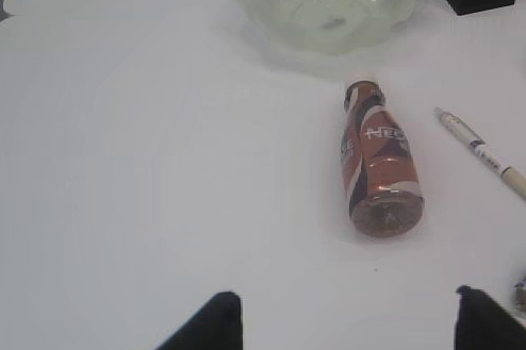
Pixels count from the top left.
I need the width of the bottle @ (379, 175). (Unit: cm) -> 5.4 centimetres
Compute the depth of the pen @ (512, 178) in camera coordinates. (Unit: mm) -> 439 millimetres
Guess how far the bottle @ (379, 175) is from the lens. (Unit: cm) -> 37.9 centimetres
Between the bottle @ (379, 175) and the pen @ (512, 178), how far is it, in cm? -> 13.0 centimetres
